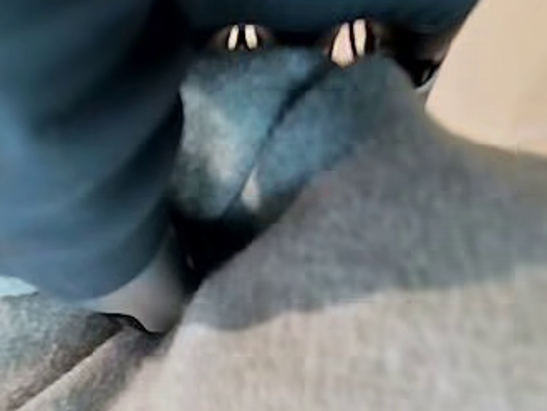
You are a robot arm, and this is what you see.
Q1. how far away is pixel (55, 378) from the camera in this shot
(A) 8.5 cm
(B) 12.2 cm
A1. (A) 8.5 cm

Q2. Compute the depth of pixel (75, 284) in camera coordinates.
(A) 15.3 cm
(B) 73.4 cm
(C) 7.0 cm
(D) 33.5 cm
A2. (C) 7.0 cm

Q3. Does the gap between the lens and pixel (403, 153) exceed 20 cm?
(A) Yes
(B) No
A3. (B) No

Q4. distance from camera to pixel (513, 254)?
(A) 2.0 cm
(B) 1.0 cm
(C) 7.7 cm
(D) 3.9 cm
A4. (C) 7.7 cm

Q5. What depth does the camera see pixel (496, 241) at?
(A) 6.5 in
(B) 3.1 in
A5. (B) 3.1 in

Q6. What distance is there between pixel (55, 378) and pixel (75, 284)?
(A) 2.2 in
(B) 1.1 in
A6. (B) 1.1 in

